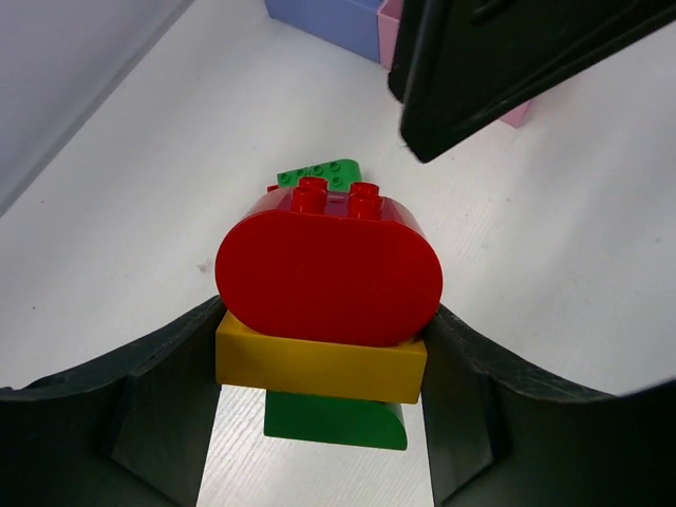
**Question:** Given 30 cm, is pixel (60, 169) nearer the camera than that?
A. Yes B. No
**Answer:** B.

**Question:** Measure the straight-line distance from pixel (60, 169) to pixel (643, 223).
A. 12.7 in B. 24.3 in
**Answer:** B.

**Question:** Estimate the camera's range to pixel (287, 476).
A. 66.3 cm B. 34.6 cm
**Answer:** B.

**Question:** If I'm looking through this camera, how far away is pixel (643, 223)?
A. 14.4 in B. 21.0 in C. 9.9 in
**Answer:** A.

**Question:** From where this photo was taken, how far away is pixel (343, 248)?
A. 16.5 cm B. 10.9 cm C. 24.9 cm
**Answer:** B.

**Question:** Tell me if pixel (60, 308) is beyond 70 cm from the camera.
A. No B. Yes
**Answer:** A.

